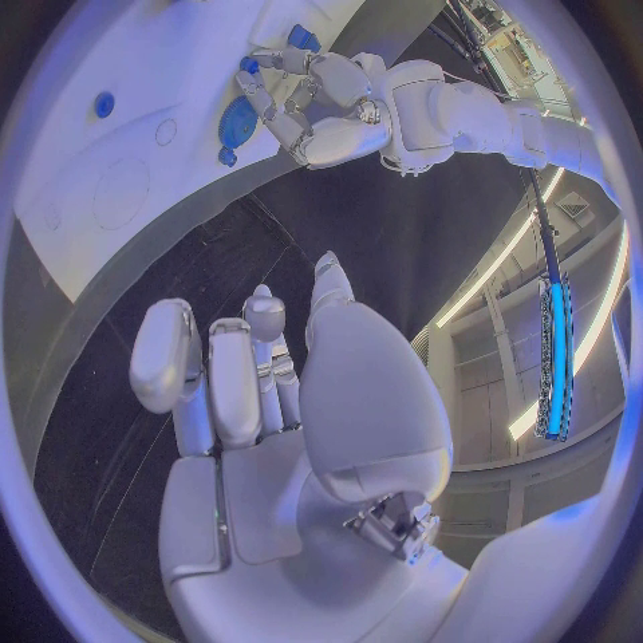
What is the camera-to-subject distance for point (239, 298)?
72.0 cm

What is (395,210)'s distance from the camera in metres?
0.727

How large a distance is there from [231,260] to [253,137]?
56.9 centimetres

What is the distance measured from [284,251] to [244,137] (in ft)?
2.371

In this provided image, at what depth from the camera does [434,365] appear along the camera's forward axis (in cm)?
184.3

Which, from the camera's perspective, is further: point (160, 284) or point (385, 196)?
point (385, 196)

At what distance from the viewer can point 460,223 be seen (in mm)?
670

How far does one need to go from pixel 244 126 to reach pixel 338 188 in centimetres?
65.7

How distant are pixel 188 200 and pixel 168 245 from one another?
6.5 cm

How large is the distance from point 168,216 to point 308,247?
0.783 m

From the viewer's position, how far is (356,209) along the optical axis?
764mm

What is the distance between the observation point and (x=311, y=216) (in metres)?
0.818

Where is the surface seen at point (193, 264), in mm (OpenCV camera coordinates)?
(-489, -181, 618)

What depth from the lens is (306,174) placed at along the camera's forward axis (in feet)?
2.325

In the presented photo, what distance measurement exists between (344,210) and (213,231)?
23.62 inches

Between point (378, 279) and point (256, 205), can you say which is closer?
point (256, 205)

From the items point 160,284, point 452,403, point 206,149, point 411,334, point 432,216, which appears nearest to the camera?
point 206,149

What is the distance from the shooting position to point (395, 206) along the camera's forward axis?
716 millimetres

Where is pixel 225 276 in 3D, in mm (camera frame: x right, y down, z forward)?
(-375, -148, 696)

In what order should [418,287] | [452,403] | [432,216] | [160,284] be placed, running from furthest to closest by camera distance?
[452,403], [418,287], [432,216], [160,284]

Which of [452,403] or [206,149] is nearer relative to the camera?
[206,149]

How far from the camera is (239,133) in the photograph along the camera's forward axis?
0.164m

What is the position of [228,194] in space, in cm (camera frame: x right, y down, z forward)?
(-15.5, -18.1, 27.2)
